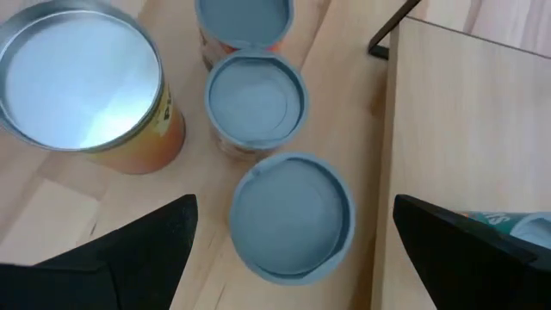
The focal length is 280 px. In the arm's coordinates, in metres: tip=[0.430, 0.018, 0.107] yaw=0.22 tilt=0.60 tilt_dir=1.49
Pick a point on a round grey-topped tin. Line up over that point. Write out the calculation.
Round grey-topped tin: pixel (291, 213)
Going straight down, the gripper lands at: (279, 207)
Gap right in the image ≈ 0.006 m
Gap up in the image ≈ -0.003 m
Image right, in the arm's axes = (cos(yaw), sin(yaw)) = (cos(0.22), sin(0.22)) = (0.976, 0.218)
Image up, in the arm's axes = (-sin(yaw), cos(yaw)) = (-0.218, 0.976)
Move = gap right × image right + gap up × image up = 0.006 × (0.976, 0.218) + (-0.003) × (-0.218, 0.976) = (0.007, -0.002) m
Target = tip + move = (0.430, 0.018) + (0.007, -0.002) = (0.437, 0.016) m
Length of the move = √(0.007² + (-0.002)²) = 0.007 m
Lined up already (within 0.02 m)? 0.007 < 0.02, so yes
